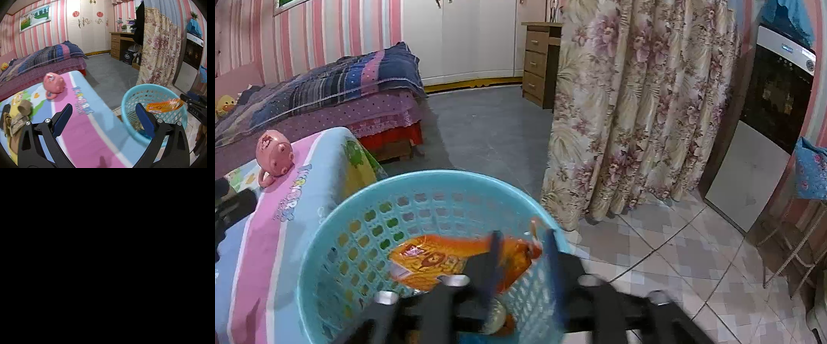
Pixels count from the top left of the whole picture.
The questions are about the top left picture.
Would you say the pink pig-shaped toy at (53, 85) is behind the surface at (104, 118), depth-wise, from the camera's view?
Yes.
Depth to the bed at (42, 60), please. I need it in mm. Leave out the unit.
764
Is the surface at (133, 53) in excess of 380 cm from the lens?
No.
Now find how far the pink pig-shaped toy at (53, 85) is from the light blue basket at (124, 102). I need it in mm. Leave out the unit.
242
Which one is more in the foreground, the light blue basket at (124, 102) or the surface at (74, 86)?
light blue basket at (124, 102)
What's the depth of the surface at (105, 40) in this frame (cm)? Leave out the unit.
242.1
